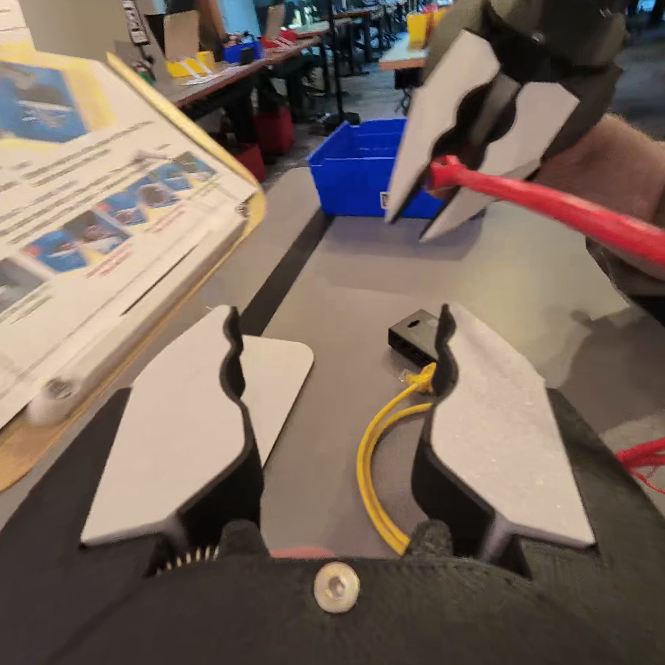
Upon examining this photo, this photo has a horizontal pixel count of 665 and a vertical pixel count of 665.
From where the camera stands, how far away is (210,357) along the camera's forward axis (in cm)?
9.8

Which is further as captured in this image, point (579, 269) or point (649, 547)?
point (579, 269)

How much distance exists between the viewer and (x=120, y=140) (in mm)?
293

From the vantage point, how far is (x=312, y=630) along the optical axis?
4.5cm

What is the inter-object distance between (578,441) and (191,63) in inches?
119.67

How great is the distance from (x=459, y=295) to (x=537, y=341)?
109mm

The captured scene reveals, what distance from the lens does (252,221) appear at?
342 millimetres

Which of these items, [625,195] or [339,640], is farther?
[625,195]

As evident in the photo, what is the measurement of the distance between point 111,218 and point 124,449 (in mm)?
240

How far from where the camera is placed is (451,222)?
0.532 ft

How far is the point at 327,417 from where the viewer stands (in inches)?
14.12

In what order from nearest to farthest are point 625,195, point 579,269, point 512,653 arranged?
point 512,653
point 625,195
point 579,269

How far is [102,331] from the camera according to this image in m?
0.21

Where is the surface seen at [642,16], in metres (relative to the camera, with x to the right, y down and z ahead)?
(4.219, -4.290, 4.882)

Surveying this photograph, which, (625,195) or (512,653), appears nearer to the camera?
(512,653)

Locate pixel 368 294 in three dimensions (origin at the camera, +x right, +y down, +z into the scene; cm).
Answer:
(5.0, -5.1, 48.9)

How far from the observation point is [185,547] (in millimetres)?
64

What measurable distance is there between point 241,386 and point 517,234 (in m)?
0.55

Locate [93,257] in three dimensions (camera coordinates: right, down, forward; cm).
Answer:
(-15.4, -4.8, 23.8)

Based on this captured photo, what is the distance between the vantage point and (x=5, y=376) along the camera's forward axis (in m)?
0.19

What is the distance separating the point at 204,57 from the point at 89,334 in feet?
10.01

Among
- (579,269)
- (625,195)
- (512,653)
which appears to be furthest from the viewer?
(579,269)

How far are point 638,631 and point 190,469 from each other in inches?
2.84
